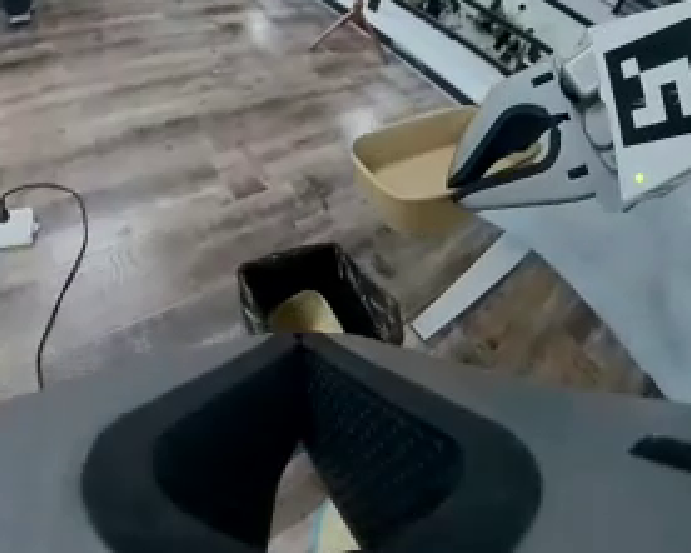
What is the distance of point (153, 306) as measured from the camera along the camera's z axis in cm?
78.8

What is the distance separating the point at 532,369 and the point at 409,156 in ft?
2.83

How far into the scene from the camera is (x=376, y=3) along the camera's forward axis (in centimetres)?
169.6

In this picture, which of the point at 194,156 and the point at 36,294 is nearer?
the point at 36,294

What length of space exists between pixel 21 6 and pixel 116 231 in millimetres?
1315

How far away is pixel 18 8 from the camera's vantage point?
0.98 m

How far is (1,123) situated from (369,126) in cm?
126.9

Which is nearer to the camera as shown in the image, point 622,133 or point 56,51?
point 622,133

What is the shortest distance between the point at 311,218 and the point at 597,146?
34.05 inches

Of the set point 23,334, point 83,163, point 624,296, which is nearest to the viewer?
point 624,296

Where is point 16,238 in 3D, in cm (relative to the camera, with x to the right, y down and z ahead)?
(-76.4, -3.3, 70.7)

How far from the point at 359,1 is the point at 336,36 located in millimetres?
263

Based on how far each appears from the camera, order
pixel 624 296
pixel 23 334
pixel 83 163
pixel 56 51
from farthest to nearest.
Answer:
pixel 56 51 → pixel 83 163 → pixel 23 334 → pixel 624 296

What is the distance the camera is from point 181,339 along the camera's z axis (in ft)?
2.56

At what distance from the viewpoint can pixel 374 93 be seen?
1.42m

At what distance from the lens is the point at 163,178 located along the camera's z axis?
3.077 feet

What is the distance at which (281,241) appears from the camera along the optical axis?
0.97 metres

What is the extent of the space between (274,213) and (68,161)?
0.61 metres

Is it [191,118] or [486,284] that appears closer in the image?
[486,284]

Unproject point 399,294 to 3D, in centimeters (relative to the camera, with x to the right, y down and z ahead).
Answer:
(13.6, 4.7, 99.9)

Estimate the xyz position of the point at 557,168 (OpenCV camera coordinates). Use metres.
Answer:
(0.140, -0.062, 0.229)

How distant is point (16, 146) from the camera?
81.4 centimetres

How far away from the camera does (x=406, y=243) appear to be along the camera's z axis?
108.8 cm
